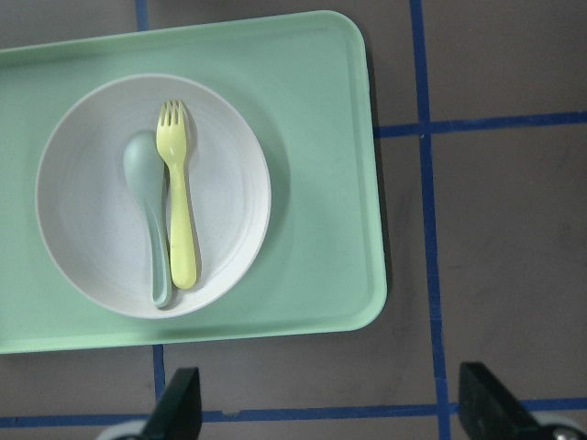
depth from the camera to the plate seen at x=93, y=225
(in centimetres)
37.2 centimetres
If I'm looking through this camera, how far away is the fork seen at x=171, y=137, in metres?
0.351 metres
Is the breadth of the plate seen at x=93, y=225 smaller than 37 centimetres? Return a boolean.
true
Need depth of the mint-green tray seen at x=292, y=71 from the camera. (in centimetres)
36.5 centimetres
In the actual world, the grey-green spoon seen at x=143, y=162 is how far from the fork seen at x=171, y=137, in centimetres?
3.1 centimetres
